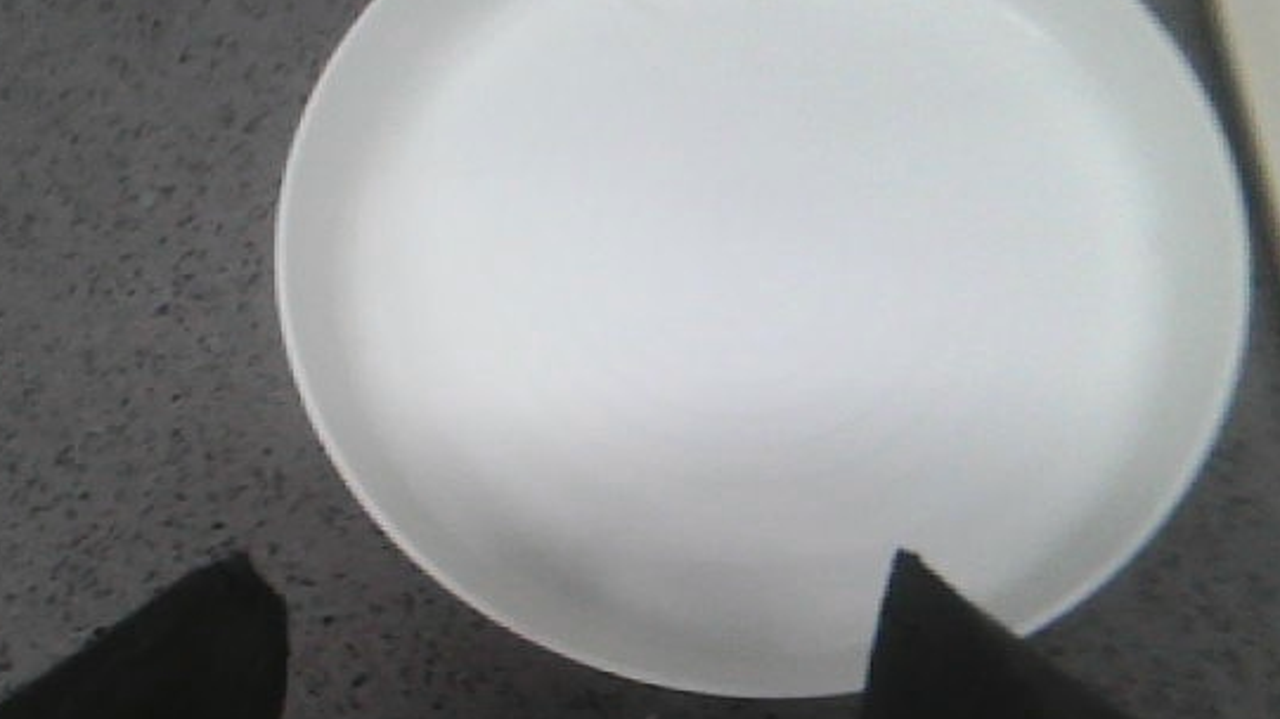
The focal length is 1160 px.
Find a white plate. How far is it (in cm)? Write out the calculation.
Location: (760, 277)
Edges: (275, 288), (1248, 288)
Size in the image = 1248 - 275 = 973 px
True size ≈ 19.1 cm
Distance = focal length · true size / size in the image = 1160 · 19.1 / 973 = 22.8 cm
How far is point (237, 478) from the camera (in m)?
0.243
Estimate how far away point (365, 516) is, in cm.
23.8
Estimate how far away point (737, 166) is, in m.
0.254
